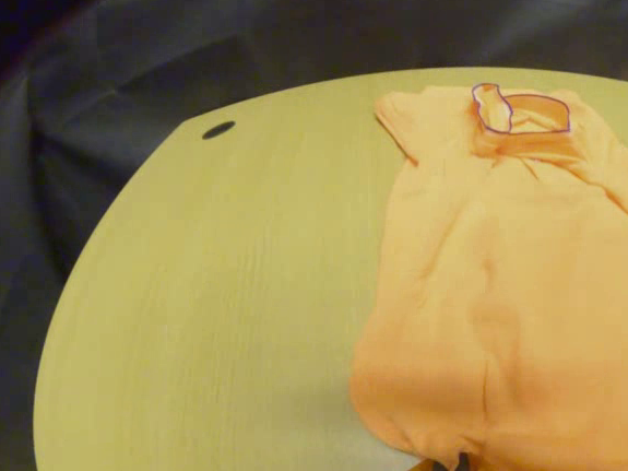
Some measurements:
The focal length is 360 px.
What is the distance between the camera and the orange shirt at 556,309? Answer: approximately 16.0 cm
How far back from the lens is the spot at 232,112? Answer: approximately 66.2 cm
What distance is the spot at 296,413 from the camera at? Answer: approximately 17.6 cm
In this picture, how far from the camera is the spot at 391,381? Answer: approximately 16.5 cm
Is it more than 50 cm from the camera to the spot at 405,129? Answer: no
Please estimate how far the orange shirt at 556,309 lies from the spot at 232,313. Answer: approximately 22.0 cm
